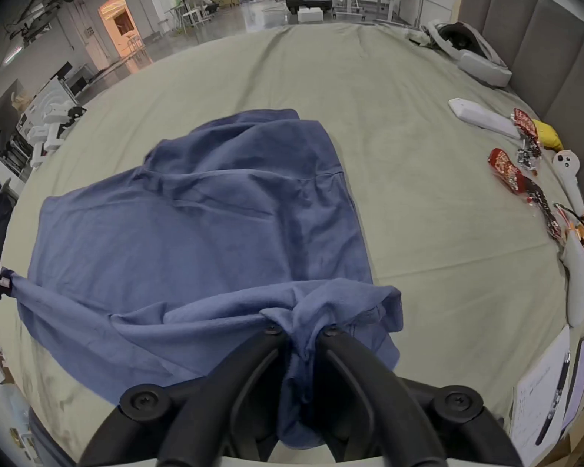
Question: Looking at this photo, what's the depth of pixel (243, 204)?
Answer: 6.8 inches

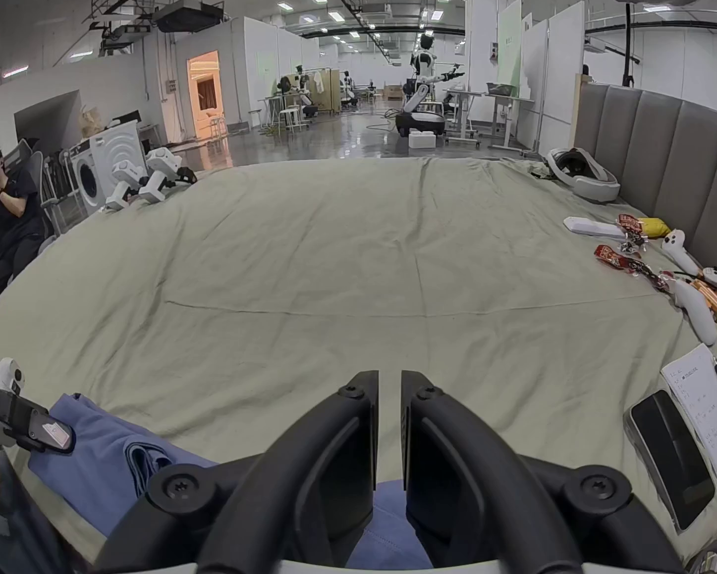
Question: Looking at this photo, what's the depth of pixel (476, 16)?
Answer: 132.0 inches

